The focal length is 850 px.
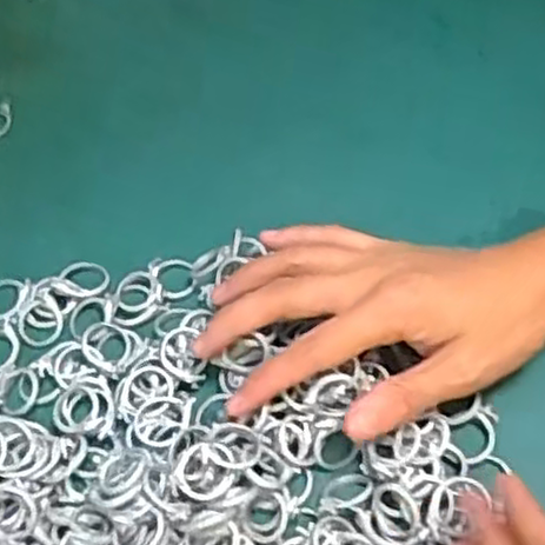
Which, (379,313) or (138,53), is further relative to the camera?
(138,53)

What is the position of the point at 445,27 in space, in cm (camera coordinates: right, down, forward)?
(10.3, -14.5, 48.9)

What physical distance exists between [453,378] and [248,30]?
271mm

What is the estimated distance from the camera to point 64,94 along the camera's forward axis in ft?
1.62

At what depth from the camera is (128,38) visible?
0.51 meters

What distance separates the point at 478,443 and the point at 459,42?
0.791 ft

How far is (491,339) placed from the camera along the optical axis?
0.33 meters

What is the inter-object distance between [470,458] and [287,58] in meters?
0.27

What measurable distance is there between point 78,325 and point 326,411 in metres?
0.13

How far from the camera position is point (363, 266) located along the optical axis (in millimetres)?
364

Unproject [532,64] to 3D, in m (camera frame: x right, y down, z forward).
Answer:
(0.148, -0.118, 0.468)

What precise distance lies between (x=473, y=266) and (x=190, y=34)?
0.26 metres

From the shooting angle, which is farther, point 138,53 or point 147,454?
point 138,53

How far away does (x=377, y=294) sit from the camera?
13.34 inches

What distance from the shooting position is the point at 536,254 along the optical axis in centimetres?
34.4

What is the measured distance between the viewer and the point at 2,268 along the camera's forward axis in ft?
1.40

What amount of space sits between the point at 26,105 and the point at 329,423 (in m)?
0.26

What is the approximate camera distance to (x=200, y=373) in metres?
0.38

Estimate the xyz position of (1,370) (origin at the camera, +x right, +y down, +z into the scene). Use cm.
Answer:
(-12.3, 4.4, 39.7)

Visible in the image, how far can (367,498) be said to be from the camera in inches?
13.31
